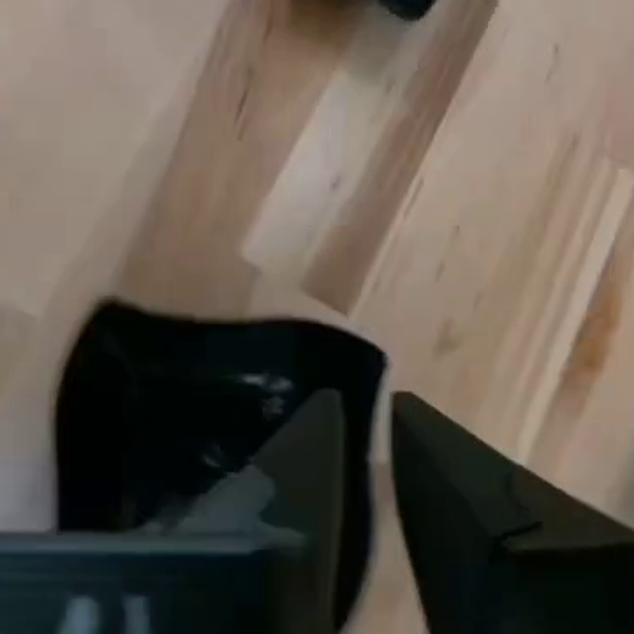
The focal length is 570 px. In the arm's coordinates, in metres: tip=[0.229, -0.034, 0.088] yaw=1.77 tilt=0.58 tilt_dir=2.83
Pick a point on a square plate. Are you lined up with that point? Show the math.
Square plate: pixel (203, 414)
Spot straight below the gripper: (275, 415)
Offset right in the picture ~ -0.025 m
Offset up in the picture ~ 0.000 m
Picture right, in the arm's axes = (cos(yaw), sin(yaw)) = (cos(1.77), sin(1.77)) = (-0.198, 0.980)
Picture up, in the arm's axes = (-sin(yaw), cos(yaw)) = (-0.980, -0.198)
Move = offset right * picture right + offset up * picture up = -0.025 * (-0.198, 0.980) + 0.000 * (-0.980, -0.198) = (0.005, -0.025) m
Goal = tip + move = (0.229, -0.034) + (0.005, -0.025) = (0.234, -0.059) m
Distance to move = sqrt(0.005**2 + (-0.025)**2) = 0.025 m
Lined up (within 0.02 m)? 0.025 >= 0.02, so no
